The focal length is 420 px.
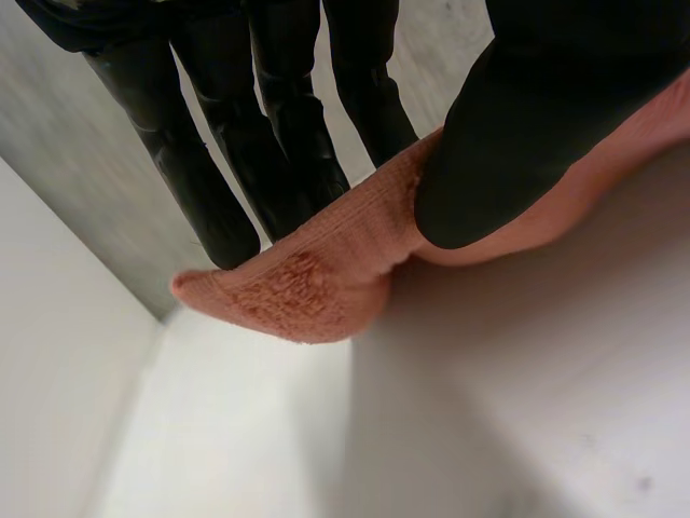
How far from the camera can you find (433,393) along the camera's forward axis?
24.0 centimetres

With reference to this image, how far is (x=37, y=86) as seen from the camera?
557 mm

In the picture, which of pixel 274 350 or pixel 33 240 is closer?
pixel 274 350

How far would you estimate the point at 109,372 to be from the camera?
1.659 ft

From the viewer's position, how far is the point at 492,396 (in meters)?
0.22

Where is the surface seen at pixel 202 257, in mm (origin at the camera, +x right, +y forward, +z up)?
(-231, 677, 8)

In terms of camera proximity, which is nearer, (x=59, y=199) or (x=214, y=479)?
(x=214, y=479)

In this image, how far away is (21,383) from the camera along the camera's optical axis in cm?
39.7

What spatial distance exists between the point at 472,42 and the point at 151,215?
0.58 meters

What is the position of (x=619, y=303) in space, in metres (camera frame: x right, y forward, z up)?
(0.142, 0.218, -0.021)

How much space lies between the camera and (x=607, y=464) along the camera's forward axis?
16.5 centimetres

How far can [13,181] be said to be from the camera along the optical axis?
0.56m

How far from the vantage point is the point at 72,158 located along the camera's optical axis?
59.2 cm

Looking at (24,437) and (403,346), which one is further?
(24,437)

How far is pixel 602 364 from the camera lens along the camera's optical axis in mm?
198

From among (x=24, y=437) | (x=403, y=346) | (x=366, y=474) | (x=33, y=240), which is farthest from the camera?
(x=33, y=240)

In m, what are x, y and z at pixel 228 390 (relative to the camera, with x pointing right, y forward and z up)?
(-0.107, 0.382, -0.115)

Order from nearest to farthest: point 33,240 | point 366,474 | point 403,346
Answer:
point 366,474
point 403,346
point 33,240

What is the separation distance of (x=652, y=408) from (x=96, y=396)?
50.6 cm

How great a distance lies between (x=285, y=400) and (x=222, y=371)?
0.406 feet

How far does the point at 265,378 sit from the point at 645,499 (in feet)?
0.90

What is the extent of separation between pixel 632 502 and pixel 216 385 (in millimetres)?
337

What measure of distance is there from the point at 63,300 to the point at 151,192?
200mm
